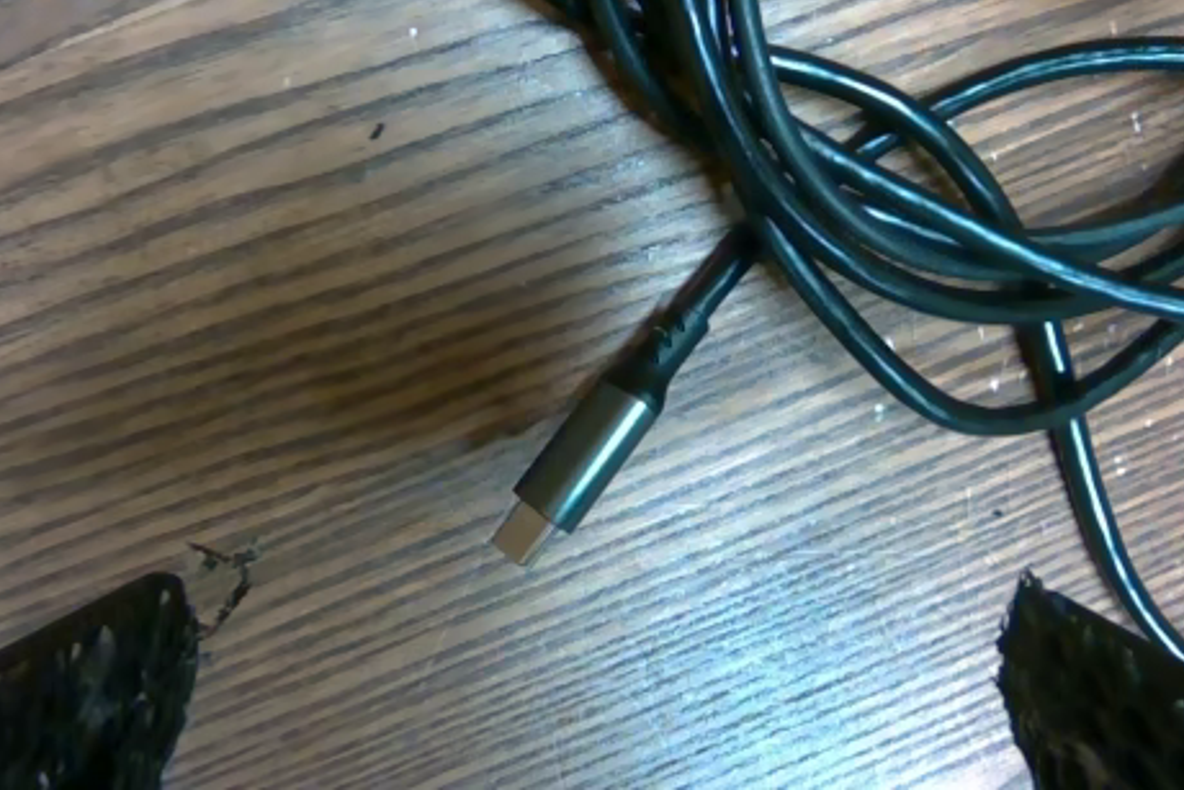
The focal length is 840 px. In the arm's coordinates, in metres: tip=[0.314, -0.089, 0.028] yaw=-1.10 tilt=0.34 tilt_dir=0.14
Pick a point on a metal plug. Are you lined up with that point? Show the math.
Metal plug: pixel (585, 461)
Going straight down, the gripper lands at: (576, 508)
Offset right in the picture ≈ 0.000 m
Offset up in the picture ≈ 0.013 m
Picture right, in the arm's axes = (cos(yaw), sin(yaw)) = (cos(-1.10), sin(-1.10)) = (0.454, -0.891)
Picture up, in the arm's axes = (-sin(yaw), cos(yaw)) = (0.891, 0.454)
Move = offset right × picture right + offset up × picture up = 0.000 × (0.454, -0.891) + 0.013 × (0.891, 0.454) = (0.012, 0.006) m
Target = tip + move = (0.314, -0.089) + (0.012, 0.006) = (0.326, -0.083) m
Distance to move = √(0.012² + 0.006²) = 0.013 m
Lined up (within 0.02 m)? 0.013 < 0.02, so yes
